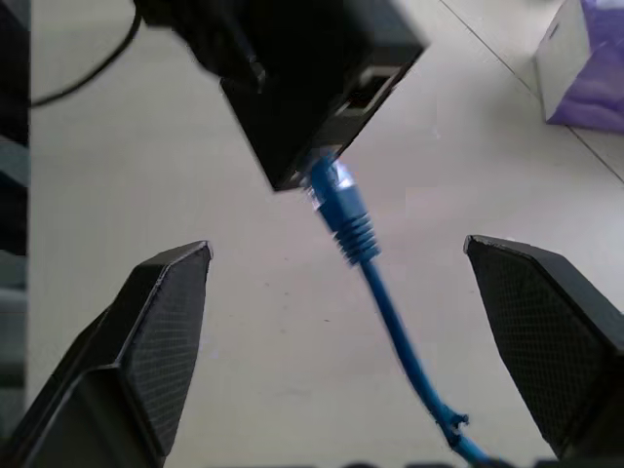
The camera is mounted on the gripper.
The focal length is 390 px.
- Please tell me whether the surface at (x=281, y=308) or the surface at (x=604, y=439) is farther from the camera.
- The surface at (x=281, y=308)
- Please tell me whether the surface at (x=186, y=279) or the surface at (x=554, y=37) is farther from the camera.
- The surface at (x=554, y=37)
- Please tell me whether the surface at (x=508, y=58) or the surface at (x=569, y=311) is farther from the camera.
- The surface at (x=508, y=58)
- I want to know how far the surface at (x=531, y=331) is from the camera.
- 0.075m
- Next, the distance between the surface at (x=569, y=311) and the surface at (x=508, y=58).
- 0.392m
